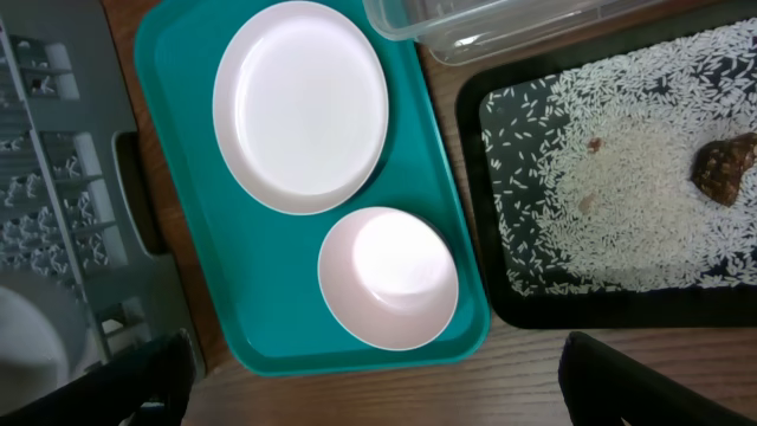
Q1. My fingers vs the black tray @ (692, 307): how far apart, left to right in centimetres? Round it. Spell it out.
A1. right by twenty-two centimetres

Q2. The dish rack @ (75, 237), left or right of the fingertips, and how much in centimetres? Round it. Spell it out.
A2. left by thirty-one centimetres

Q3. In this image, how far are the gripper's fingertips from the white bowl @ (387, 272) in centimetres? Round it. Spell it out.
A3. twenty-six centimetres

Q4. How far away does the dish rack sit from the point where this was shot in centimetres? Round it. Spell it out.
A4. thirty-nine centimetres

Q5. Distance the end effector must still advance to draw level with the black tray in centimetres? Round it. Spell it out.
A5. fourteen centimetres

